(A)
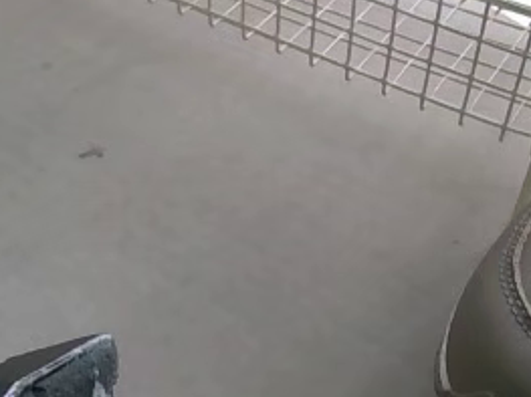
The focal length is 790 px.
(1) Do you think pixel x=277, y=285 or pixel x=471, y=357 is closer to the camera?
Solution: pixel x=471, y=357
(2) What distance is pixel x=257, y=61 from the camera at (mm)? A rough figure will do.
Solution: 306
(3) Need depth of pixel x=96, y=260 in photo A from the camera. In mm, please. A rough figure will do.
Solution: 249
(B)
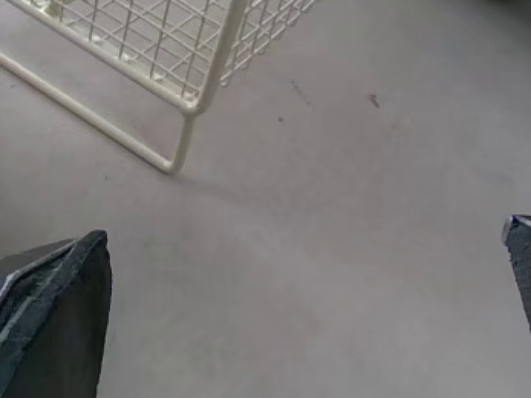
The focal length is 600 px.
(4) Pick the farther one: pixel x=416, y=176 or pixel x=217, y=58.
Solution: pixel x=416, y=176
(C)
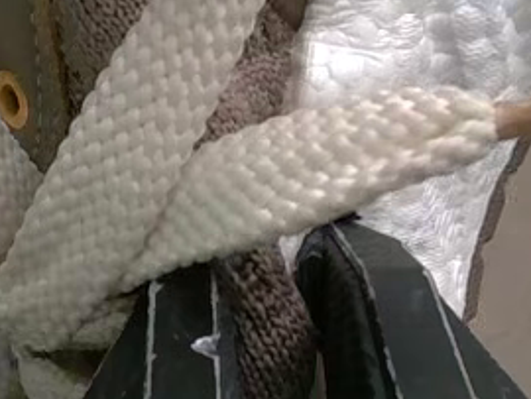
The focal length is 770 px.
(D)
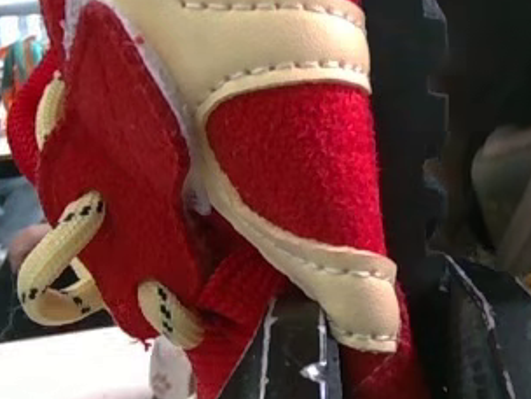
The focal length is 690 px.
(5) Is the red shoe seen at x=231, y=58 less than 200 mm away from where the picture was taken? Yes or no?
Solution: Yes
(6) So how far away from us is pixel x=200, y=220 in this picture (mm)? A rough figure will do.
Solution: 87
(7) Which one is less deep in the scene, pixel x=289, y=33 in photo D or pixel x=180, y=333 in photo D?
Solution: pixel x=289, y=33 in photo D
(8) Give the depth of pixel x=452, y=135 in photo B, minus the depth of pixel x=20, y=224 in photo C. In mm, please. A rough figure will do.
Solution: 190
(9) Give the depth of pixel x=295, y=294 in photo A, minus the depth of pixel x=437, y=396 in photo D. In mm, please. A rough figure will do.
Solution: 153
